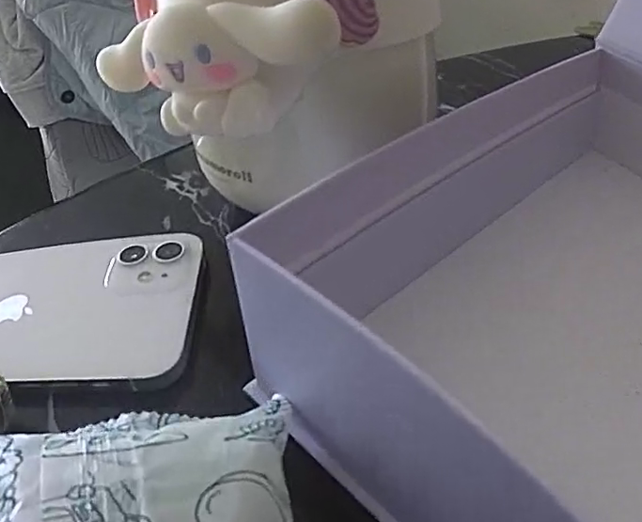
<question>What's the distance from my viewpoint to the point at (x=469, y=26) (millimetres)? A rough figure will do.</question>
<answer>665 millimeters</answer>
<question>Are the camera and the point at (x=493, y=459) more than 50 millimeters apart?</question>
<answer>yes</answer>
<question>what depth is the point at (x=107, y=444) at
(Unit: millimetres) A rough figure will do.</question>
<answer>103 millimeters</answer>
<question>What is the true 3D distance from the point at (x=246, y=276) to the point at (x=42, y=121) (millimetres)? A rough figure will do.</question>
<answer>672 millimeters</answer>
